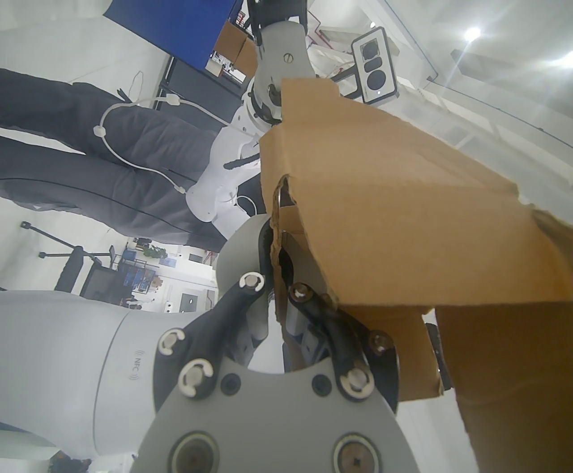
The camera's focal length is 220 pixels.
For this image, is the spot at column 94, row 259 less than 3 meters away from the camera? (Y/N)
Answer: Y
How far is the spot at column 94, row 259 to the spot at column 328, row 4? (Unit: m)
Answer: around 7.59 meters
Estimate the real-world distance between the spot at column 192, row 87 and the spot at column 333, row 11. (Unit: m)
Answer: around 4.84 meters
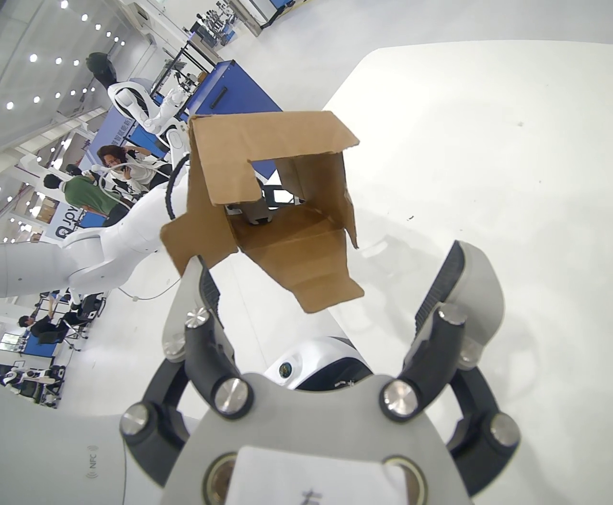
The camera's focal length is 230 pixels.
For this image, is the spot at column 293, row 135 less than 0.07 meters away from the camera? (Y/N)
Answer: N
How far is the spot at column 441, row 119 to the spot at column 530, row 319? (Unit: m)
Answer: around 0.36 meters
Estimate the real-world distance between the spot at column 335, row 34 and the spot at column 518, row 144. (Unit: m)
Answer: around 3.42 meters
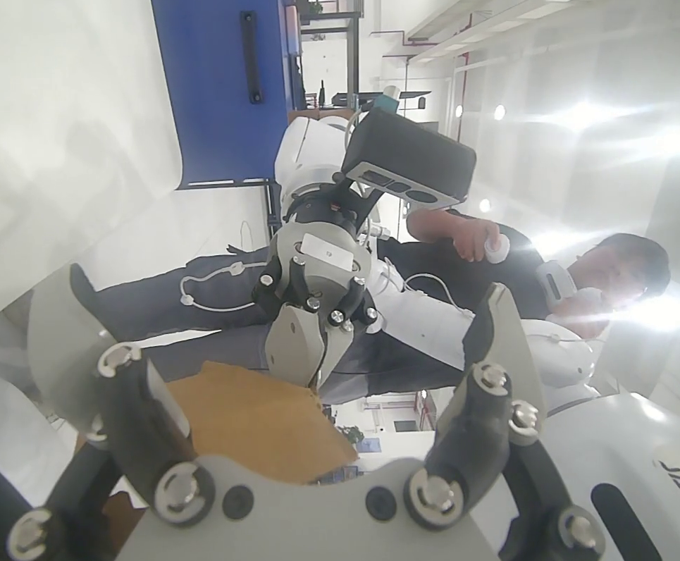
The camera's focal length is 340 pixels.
For this image, is the spot at column 618, row 173 less than 2.5 meters away from the camera? (Y/N)
Answer: N
How far is the spot at column 616, row 193 to the spot at column 337, row 390? (Unit: m)
Answer: around 5.55 meters
Estimate the real-world distance between the spot at column 526, row 53 and the spot at column 258, row 556. (Unit: m)
Answer: around 7.65 meters
